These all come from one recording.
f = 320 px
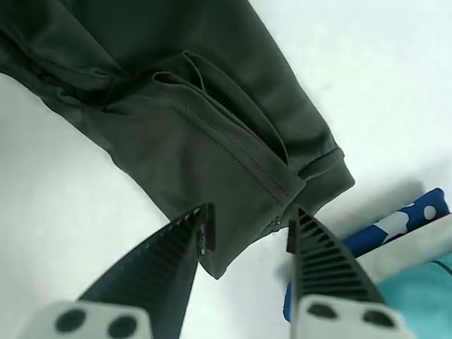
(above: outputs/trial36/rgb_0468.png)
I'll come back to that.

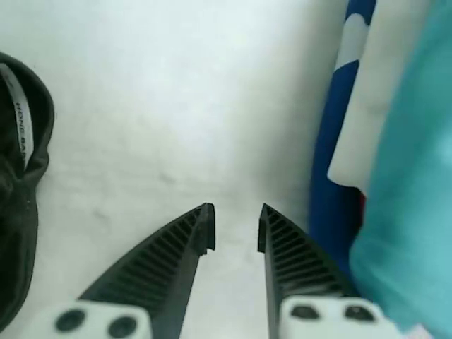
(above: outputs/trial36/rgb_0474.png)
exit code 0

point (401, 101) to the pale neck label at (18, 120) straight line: 14 centimetres
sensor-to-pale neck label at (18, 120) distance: 13 centimetres
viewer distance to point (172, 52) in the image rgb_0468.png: 19 centimetres
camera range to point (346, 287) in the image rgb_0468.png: 8 centimetres
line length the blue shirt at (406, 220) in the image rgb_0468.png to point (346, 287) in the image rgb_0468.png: 18 centimetres
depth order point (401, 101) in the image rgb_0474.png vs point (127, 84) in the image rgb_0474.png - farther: point (127, 84) in the image rgb_0474.png
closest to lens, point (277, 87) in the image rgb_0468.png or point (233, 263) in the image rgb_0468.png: point (277, 87) in the image rgb_0468.png
